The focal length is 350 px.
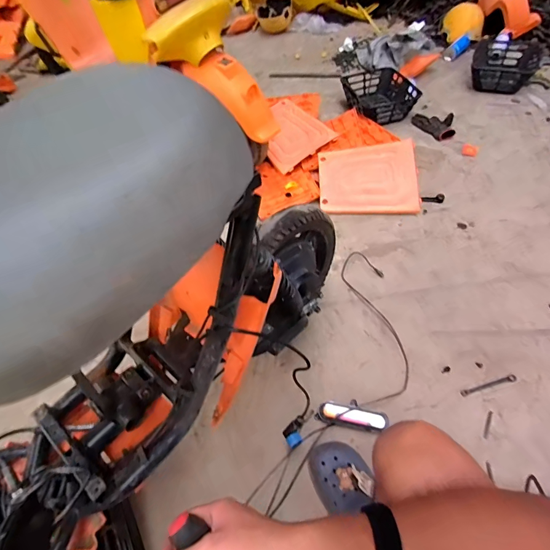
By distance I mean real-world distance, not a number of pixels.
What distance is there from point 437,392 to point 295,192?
2.551 ft

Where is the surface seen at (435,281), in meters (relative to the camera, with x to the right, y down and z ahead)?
(0.468, 0.019, 1.006)

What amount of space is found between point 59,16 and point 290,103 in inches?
39.09

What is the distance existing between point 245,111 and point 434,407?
1002 mm

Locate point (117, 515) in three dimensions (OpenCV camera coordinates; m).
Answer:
(-0.289, 0.441, 0.634)

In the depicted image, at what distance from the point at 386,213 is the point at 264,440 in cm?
82.6

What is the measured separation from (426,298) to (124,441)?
0.814 meters

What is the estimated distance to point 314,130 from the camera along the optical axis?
4.463 feet

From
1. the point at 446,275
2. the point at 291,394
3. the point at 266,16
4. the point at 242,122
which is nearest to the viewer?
the point at 291,394

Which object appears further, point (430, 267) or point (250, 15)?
point (250, 15)

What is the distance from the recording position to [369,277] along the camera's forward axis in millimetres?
1025

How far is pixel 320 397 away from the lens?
82.9cm

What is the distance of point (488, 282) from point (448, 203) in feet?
1.086

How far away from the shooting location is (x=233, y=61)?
1.049 meters

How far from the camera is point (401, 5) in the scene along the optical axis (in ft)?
7.188

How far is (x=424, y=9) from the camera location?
88.70 inches

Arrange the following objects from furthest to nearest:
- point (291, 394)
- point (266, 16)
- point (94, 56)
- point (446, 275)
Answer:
point (266, 16) → point (94, 56) → point (446, 275) → point (291, 394)

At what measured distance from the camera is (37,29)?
143.7cm

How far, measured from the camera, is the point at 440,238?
1109 mm

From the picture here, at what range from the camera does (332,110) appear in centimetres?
163.0

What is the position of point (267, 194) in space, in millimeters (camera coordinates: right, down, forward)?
(-26, -297, 1293)

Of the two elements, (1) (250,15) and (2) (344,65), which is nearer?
(2) (344,65)
